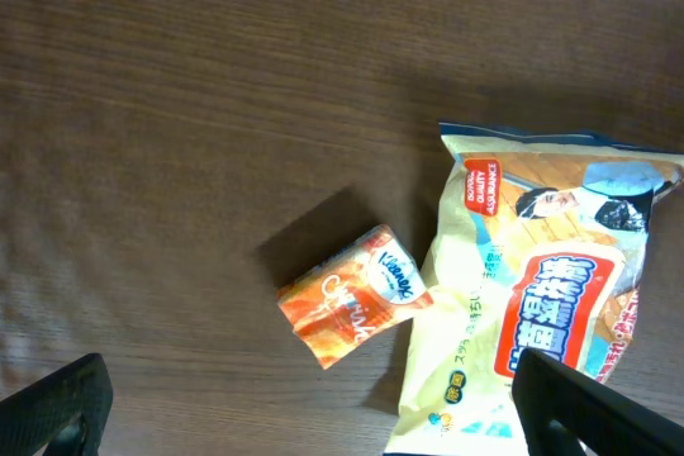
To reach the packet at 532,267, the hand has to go right.
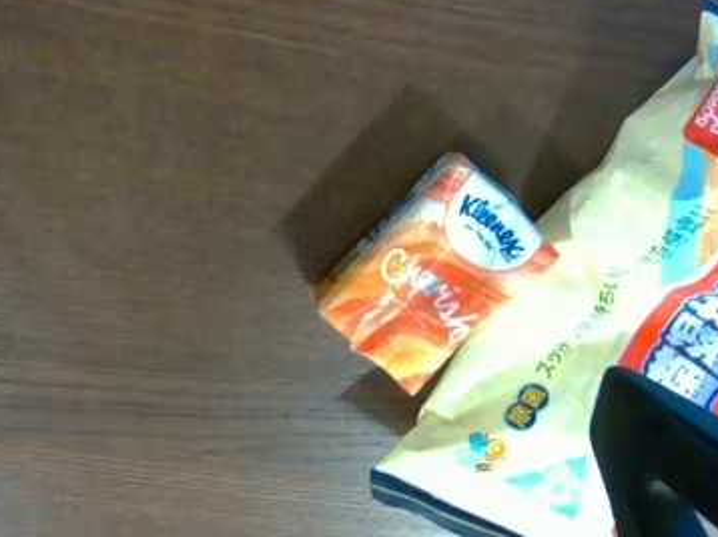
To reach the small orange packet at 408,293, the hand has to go right.
